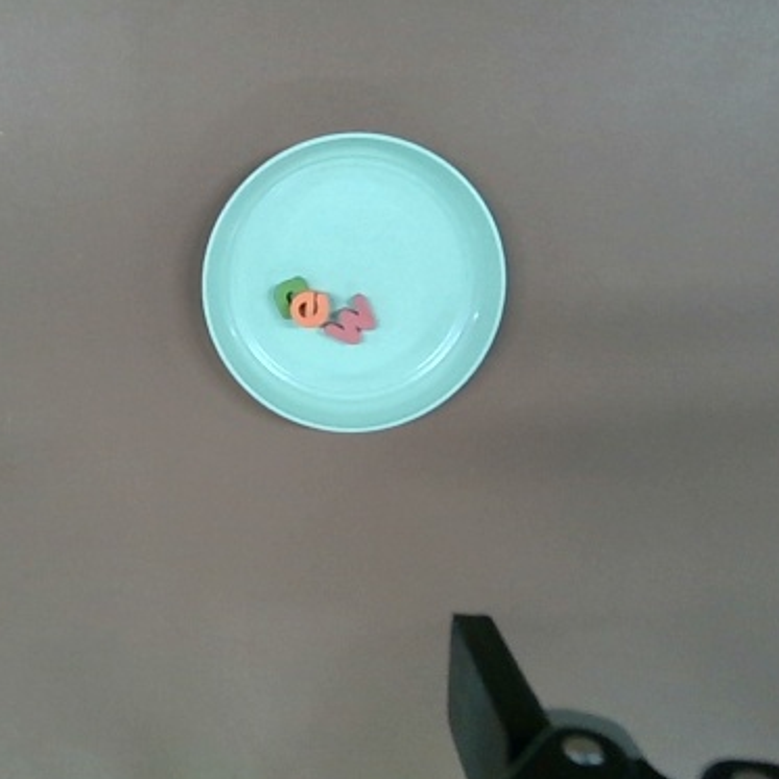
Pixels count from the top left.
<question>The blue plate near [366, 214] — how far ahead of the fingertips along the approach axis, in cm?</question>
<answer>38.4 cm</answer>
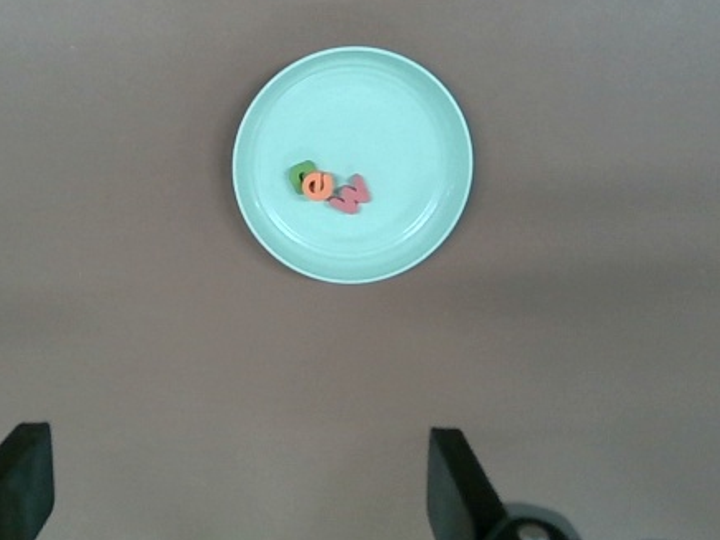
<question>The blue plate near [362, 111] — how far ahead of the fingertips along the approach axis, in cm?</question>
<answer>38.4 cm</answer>
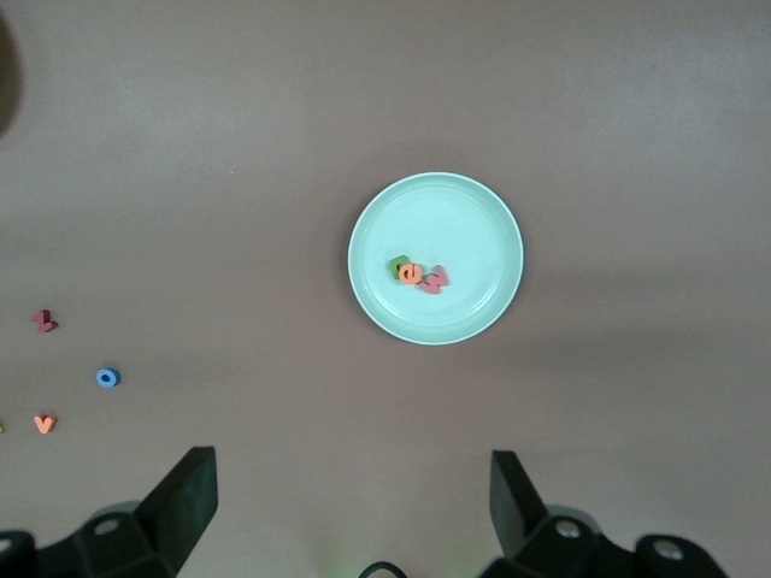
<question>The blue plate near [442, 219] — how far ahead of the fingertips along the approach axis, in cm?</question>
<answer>38.3 cm</answer>
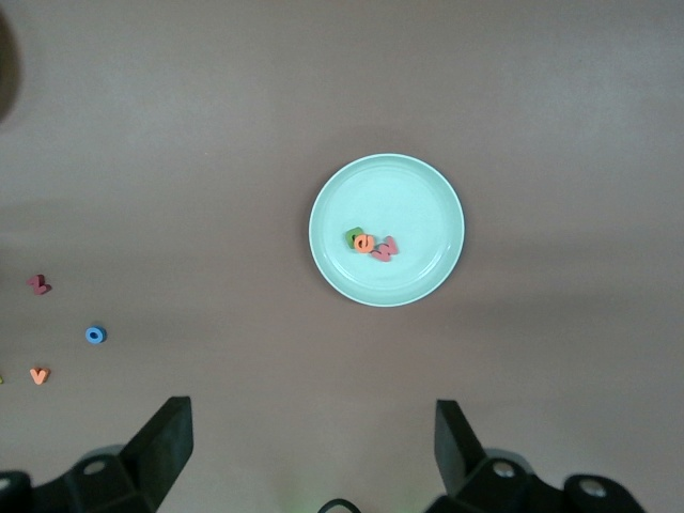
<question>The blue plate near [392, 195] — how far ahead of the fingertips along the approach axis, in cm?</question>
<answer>38.4 cm</answer>
